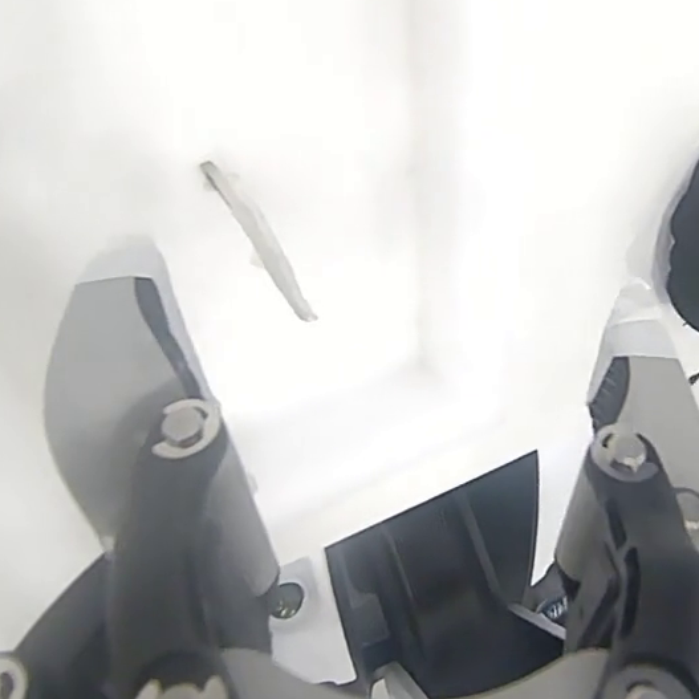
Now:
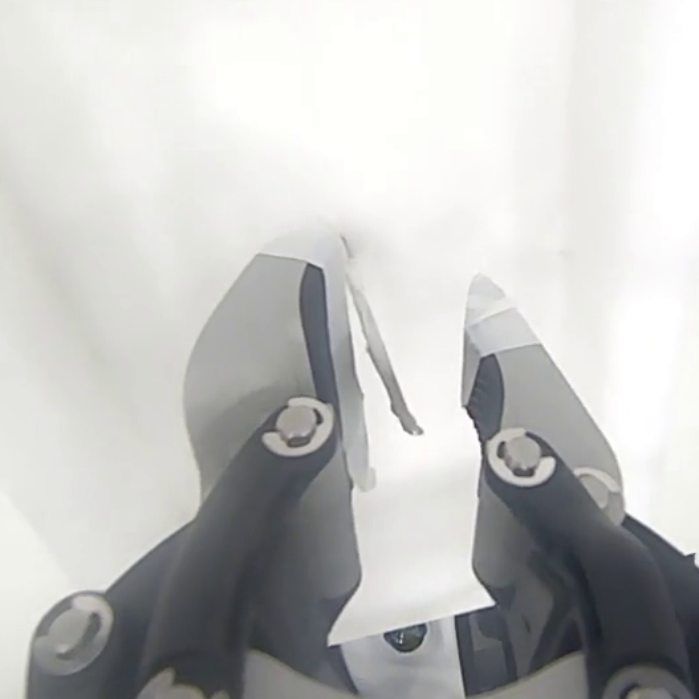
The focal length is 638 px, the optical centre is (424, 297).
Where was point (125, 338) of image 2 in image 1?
out of view
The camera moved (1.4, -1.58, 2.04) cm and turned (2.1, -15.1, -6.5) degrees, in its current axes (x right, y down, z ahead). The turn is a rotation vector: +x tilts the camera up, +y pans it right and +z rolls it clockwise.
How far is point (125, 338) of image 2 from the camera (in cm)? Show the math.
In image 1: out of view, so can't triangulate
Depth ~ 16.5 cm
